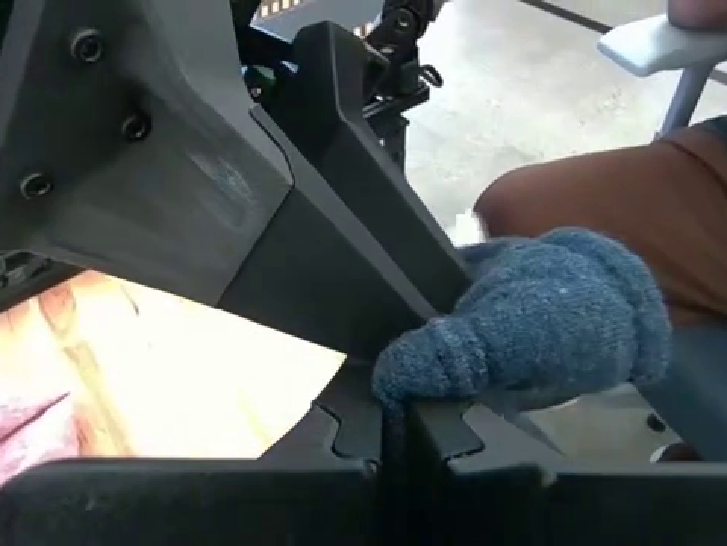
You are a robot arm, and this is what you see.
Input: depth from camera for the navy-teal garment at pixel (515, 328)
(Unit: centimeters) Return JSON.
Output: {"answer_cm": 8.2}
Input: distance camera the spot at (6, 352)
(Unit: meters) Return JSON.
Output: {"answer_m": 0.464}
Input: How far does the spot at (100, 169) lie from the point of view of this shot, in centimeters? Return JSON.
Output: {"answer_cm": 9.2}
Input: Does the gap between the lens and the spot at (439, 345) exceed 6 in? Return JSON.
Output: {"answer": false}
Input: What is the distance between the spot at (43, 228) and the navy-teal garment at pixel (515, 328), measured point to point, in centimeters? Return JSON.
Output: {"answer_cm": 9.0}
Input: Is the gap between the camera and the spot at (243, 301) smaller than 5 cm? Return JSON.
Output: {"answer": false}
